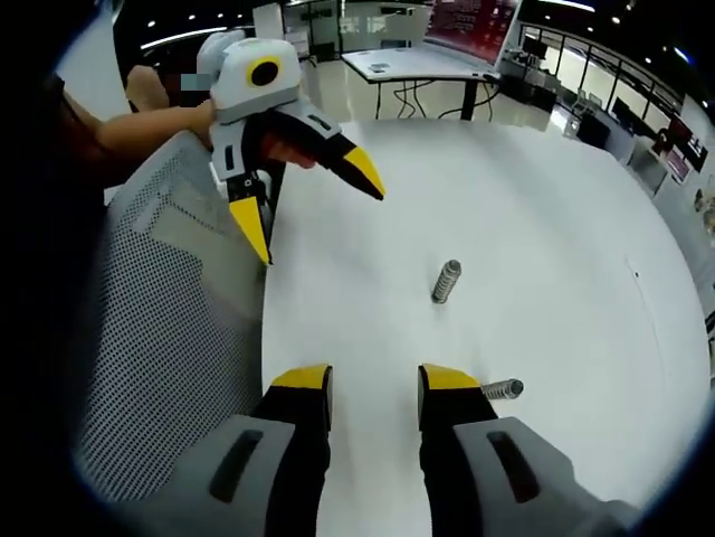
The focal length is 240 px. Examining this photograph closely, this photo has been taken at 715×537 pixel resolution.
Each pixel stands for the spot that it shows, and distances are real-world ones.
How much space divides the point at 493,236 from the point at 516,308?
96mm

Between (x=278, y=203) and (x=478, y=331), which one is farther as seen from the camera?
(x=278, y=203)

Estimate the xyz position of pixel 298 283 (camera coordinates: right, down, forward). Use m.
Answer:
(-0.071, 0.019, 0.240)

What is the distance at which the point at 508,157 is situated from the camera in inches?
14.68

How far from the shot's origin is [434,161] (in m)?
0.354

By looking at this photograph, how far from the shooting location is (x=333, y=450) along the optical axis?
14.9cm

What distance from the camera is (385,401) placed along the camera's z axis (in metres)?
0.172

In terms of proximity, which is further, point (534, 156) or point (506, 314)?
point (534, 156)

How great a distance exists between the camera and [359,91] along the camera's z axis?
255.2cm

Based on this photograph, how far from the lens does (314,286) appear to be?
9.32 inches

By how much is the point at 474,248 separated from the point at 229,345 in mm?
284

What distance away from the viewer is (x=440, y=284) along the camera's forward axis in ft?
0.641

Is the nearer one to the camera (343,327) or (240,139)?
(240,139)

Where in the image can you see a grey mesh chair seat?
[180,314]

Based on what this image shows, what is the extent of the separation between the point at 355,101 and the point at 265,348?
291.8 centimetres

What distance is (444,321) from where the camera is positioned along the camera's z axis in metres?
0.209

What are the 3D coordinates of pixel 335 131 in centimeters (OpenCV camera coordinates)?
(-2.6, -11.2, 17.6)

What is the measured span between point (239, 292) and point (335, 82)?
12.489 feet
